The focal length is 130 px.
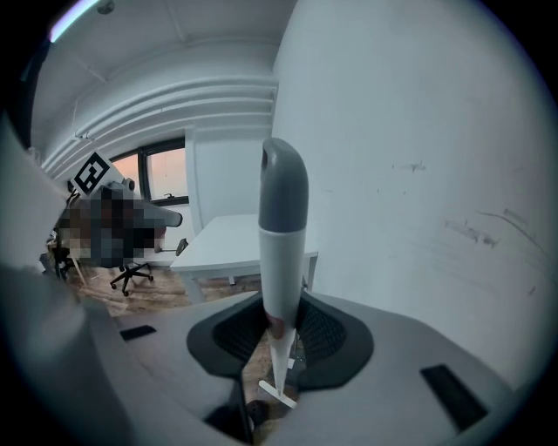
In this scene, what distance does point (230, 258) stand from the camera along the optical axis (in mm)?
498

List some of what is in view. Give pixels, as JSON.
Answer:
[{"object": "handle", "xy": [279, 300]}, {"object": "grey cap", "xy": [284, 197]}]

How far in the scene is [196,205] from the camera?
151.0cm

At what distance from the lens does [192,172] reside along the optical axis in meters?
1.39

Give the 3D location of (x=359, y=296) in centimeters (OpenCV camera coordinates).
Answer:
(21.9, 20.0, 30.9)

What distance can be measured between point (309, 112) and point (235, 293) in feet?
5.11

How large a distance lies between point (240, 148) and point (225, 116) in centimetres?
47.3

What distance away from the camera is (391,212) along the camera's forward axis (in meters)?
0.22

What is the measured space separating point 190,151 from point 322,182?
1691 mm

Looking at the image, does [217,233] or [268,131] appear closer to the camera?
[217,233]

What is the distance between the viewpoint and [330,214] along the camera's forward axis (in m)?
0.44

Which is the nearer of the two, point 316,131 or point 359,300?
point 359,300

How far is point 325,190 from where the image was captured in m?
0.45

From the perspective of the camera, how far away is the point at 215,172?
4.818ft

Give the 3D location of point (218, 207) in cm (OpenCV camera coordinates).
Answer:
(-80.3, -22.1, 159.7)

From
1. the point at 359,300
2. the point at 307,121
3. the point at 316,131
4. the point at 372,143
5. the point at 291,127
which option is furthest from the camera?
the point at 291,127

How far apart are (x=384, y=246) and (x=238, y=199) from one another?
1.61 metres

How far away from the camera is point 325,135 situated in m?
0.40
